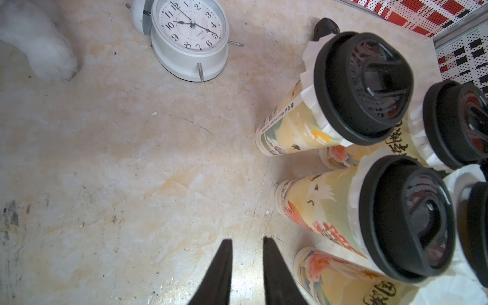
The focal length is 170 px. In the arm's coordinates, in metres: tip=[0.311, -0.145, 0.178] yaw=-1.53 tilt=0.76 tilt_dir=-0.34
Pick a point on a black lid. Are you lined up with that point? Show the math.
Black lid: at (407, 224)
Where the gripper would land if lowered straight down: (209, 213)
Offset right in the picture ≈ 0.098 m
Offset up in the picture ≈ 0.009 m, after correcting for the viewing angle (in raw pixels, the point is below the landing spot)
Picture right, in the arm's axes = (cos(yaw), sin(yaw)) = (cos(-1.53), sin(-1.53)) = (0.041, -0.999)
Picture up, in the arm's axes = (-sin(yaw), cos(yaw)) = (0.999, 0.041)
Move = offset right × picture right + offset up × picture up = 0.098 × (0.041, -0.999) + 0.009 × (0.999, 0.041) = (0.013, -0.098) m
Goal = tip + move = (0.311, -0.145) + (0.013, -0.098) = (0.324, -0.243) m
Length of the move = √(0.013² + (-0.098)²) = 0.099 m
Lined up (within 0.02 m)? 0.099 ≥ 0.02, so no
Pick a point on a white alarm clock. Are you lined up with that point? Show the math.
White alarm clock: at (187, 26)
Where the gripper would land if lowered straight down: (209, 213)
Offset right in the picture ≈ -0.047 m
Offset up in the picture ≈ 0.242 m
Picture right, in the arm's axes = (cos(yaw), sin(yaw)) = (cos(-1.53), sin(-1.53)) = (0.041, -0.999)
Picture up, in the arm's axes = (-sin(yaw), cos(yaw)) = (0.999, 0.041)
Move = offset right × picture right + offset up × picture up = -0.047 × (0.041, -0.999) + 0.242 × (0.999, 0.041) = (0.240, 0.057) m
Goal = tip + move = (0.311, -0.145) + (0.240, 0.057) = (0.551, -0.088) m
Length of the move = √(0.240² + 0.057²) = 0.247 m
Lined up (within 0.02 m)? 0.247 ≥ 0.02, so no
